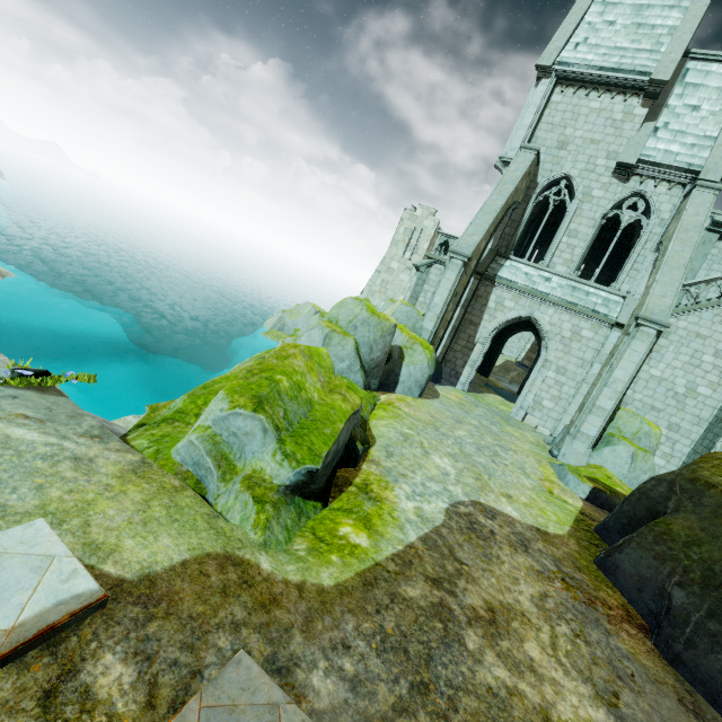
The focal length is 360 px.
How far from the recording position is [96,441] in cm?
464

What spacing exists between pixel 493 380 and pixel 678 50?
2118 cm

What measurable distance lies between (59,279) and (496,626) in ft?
270

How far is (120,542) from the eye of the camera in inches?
132

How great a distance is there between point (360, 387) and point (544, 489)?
19.0ft

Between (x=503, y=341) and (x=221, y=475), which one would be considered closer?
(x=221, y=475)

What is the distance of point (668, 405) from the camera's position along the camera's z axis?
1638 centimetres

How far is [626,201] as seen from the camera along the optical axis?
16.3 m

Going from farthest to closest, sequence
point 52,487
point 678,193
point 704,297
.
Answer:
point 704,297
point 678,193
point 52,487

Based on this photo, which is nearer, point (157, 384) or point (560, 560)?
point (560, 560)

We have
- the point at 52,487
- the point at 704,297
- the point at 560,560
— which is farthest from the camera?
the point at 704,297

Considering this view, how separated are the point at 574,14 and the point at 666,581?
24272 millimetres

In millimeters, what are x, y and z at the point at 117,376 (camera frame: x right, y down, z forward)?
(-16794, 1052, 24938)

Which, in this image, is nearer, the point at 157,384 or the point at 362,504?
the point at 362,504

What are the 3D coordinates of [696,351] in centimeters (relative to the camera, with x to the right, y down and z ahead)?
(1479, -42, 1591)

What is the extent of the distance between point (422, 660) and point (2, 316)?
3231cm

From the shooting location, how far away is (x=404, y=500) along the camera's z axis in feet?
21.2

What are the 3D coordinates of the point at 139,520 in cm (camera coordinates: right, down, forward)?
(-225, 162, 367)

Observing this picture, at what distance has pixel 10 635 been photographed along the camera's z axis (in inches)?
90.8

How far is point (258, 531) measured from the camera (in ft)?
14.0

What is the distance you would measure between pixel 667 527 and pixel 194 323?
248ft

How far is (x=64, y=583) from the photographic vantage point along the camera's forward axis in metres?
2.71

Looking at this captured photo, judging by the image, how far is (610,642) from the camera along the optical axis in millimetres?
5062
